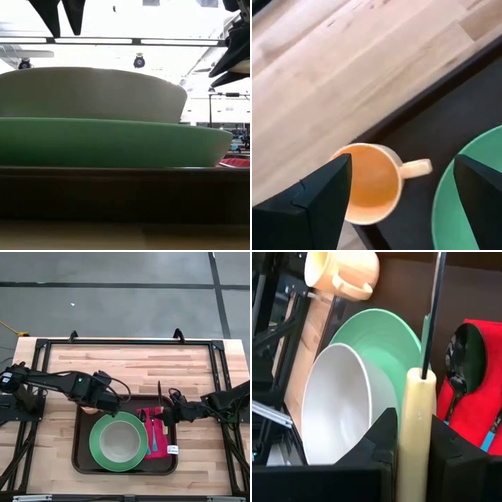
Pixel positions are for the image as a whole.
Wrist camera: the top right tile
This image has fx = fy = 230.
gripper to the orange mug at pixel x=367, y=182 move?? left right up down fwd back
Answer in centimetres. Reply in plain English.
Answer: Looks like 3.2 cm to the left, 9.2 cm down and 12.4 cm forward.
